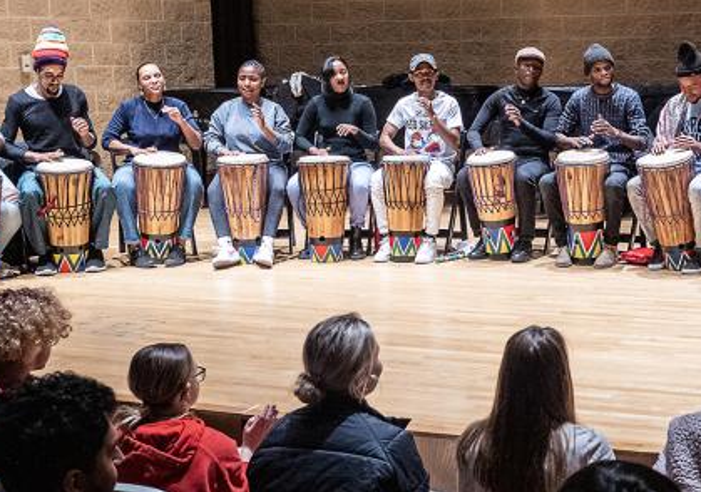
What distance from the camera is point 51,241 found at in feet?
23.6

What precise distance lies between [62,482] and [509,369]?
0.97 meters

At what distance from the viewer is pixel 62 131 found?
7.41 m

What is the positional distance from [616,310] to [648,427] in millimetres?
1834

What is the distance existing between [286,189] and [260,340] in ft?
7.92

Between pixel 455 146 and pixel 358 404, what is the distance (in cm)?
482

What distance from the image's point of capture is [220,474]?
111 inches

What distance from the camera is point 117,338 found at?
17.4 feet

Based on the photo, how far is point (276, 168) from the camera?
7525 millimetres

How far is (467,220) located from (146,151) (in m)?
1.94

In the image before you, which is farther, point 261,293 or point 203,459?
point 261,293

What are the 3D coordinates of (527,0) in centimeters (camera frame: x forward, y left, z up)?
(982, -141, 194)

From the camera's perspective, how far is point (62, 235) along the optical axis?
7132 mm

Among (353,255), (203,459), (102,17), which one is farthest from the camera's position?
(102,17)

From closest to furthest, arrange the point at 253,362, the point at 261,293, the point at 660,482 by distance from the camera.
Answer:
the point at 660,482 → the point at 253,362 → the point at 261,293

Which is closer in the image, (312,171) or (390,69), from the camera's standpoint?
(312,171)

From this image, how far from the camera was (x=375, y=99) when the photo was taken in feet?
31.9

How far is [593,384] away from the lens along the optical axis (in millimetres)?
4230

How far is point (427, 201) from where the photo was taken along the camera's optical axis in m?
7.20

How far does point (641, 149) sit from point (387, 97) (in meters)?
3.05

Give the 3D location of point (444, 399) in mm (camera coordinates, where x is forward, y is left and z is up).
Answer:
(4130, -314, -513)

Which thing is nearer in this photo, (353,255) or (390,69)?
(353,255)

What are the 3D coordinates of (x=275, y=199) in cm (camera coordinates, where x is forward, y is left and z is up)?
(745, 44, 27)
